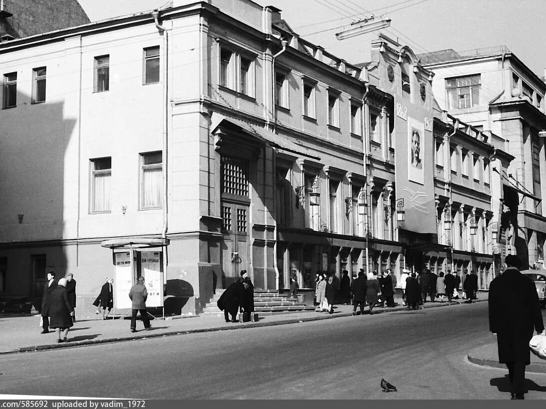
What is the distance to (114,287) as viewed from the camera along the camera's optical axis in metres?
28.5

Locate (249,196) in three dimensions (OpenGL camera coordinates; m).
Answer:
(-1.00, 0.35, -34.62)

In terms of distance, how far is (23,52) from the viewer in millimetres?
36132

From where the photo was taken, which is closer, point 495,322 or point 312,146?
point 495,322

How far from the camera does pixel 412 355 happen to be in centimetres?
1614

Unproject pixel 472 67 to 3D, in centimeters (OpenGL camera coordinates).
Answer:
(1927, 1328, -7846)

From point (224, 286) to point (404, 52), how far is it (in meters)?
25.1

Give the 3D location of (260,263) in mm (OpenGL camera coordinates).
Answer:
(-537, -2524, -34871)

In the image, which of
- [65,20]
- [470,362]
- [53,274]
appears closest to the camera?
[470,362]

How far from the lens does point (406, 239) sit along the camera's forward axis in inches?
1980

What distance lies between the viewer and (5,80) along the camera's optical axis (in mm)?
36559

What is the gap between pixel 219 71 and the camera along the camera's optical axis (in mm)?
32822

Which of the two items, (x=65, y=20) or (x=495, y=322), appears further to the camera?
(x=65, y=20)

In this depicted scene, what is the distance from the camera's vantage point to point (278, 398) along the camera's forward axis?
10462mm

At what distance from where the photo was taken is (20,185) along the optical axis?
35.4 metres

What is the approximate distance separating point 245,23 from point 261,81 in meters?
2.67

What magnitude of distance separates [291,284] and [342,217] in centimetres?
690

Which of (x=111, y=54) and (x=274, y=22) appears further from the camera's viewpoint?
(x=274, y=22)

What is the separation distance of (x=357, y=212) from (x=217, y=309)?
16.1 metres

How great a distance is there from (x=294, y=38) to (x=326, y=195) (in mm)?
8027

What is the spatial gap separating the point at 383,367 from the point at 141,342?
8.18m

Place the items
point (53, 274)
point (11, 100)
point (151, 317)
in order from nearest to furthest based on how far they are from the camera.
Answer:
point (53, 274), point (151, 317), point (11, 100)

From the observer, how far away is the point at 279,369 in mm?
13541
